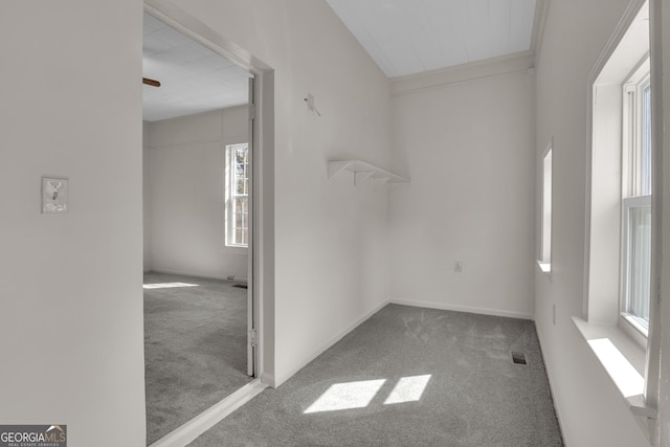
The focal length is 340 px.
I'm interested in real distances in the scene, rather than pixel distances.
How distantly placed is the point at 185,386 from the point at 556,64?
3258 mm

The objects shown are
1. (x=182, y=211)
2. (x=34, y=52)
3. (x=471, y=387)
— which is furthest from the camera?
(x=182, y=211)

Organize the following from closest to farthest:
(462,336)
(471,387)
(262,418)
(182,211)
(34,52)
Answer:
(34,52) < (262,418) < (471,387) < (462,336) < (182,211)

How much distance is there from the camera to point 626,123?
1283 mm

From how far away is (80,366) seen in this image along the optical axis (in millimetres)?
1246

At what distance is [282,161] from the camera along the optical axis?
2.37 m

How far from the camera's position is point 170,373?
2484 millimetres

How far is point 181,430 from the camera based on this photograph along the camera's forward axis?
180 cm

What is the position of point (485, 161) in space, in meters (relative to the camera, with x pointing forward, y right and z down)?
(4.04, 1.79, -0.74)

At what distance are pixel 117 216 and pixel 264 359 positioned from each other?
146 centimetres

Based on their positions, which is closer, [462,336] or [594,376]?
[594,376]

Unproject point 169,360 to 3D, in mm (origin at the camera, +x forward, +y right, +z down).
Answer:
(2691, -1319, 1090)

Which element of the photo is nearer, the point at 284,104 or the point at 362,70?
the point at 284,104

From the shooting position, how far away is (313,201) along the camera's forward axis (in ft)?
9.08

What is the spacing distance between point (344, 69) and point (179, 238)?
15.2ft

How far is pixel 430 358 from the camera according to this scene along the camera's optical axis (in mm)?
2791

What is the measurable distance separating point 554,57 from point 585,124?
121 cm

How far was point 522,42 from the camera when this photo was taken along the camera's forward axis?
354 centimetres

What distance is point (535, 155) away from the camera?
12.2 feet

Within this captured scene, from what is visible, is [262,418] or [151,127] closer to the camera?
[262,418]

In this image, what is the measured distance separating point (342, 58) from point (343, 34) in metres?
0.24

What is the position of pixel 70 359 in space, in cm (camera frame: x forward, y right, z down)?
(122, -95, 49)

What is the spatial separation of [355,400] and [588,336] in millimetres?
1402
